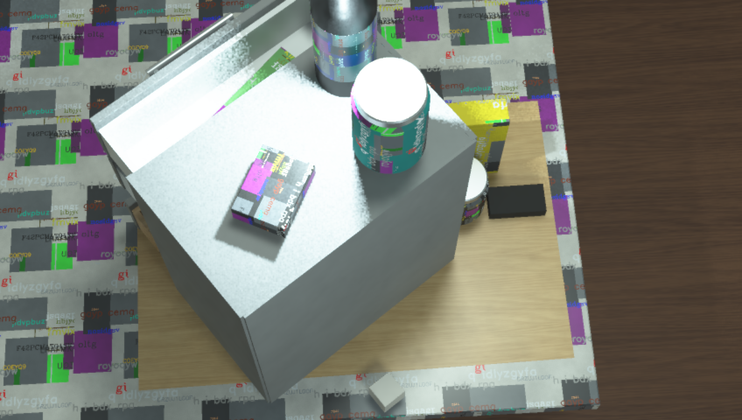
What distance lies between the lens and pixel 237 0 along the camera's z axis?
205.5 centimetres

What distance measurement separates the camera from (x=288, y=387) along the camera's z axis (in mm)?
1795

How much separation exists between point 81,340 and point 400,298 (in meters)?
0.479

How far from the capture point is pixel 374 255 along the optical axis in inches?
61.88

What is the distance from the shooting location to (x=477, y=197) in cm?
182.1

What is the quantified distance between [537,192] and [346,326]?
0.381 m

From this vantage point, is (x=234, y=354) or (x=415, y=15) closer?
(x=234, y=354)

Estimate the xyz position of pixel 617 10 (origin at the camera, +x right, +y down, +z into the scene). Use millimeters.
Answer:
(594, -482, 2969)

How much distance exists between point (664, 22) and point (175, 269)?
1686 millimetres

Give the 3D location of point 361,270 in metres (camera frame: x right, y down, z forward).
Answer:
(-0.012, 0.078, 1.586)

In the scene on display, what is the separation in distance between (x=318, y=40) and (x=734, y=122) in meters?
1.707

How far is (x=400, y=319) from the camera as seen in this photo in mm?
1848

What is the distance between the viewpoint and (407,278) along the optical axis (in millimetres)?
1781

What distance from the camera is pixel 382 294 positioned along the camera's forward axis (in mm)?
1755

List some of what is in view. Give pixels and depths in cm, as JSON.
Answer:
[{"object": "box", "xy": [273, 191], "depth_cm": 143.5}]

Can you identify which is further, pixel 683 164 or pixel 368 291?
pixel 683 164

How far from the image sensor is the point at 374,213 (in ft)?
4.775

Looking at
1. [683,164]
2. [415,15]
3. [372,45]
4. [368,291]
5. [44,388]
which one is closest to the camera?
[372,45]
